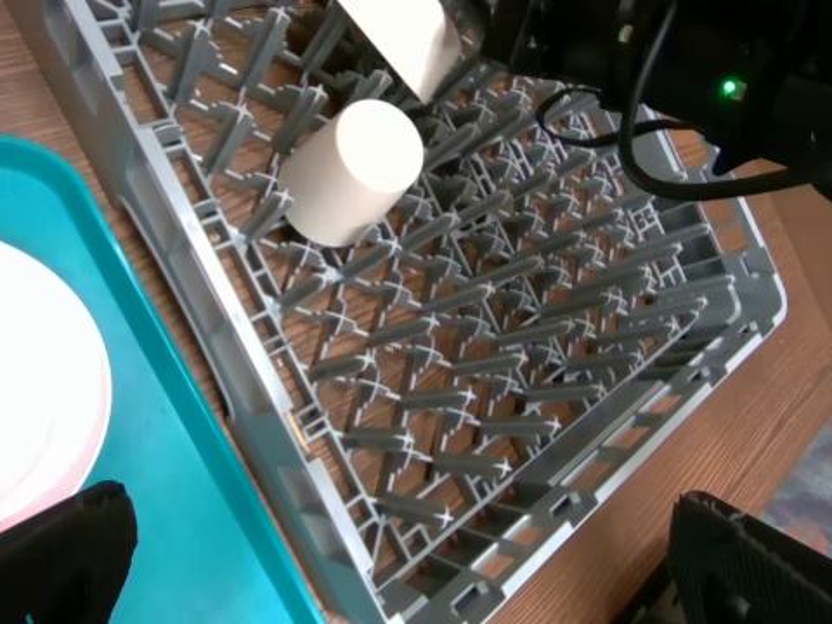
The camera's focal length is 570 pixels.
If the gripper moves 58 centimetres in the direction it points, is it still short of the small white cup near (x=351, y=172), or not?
No

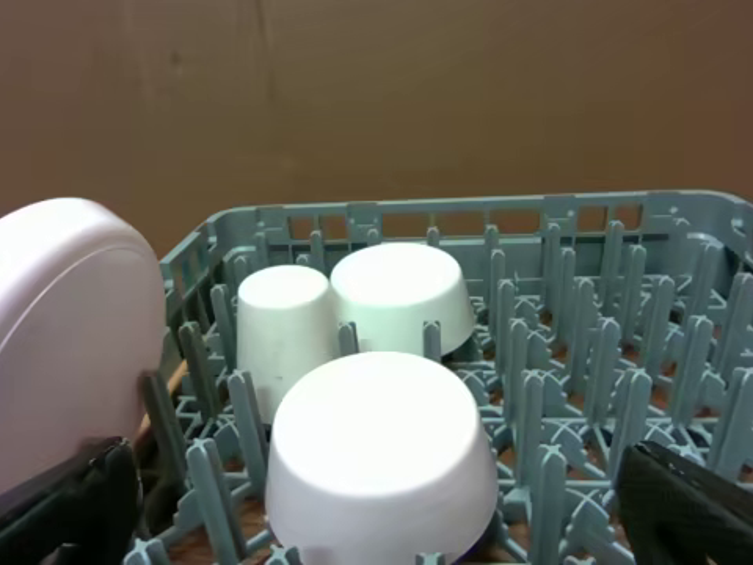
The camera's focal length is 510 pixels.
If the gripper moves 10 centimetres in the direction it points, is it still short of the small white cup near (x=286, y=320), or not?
Yes

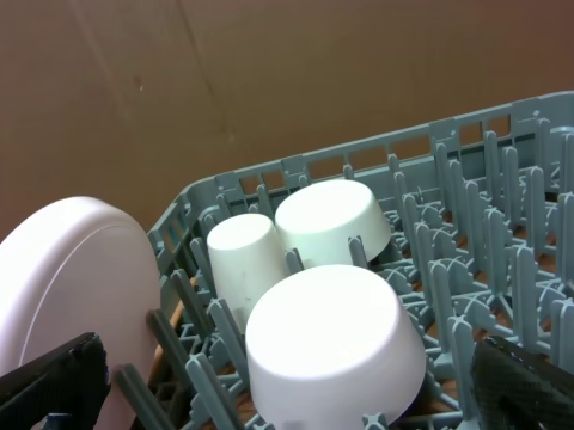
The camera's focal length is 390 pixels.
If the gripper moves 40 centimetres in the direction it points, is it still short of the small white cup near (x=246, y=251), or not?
No

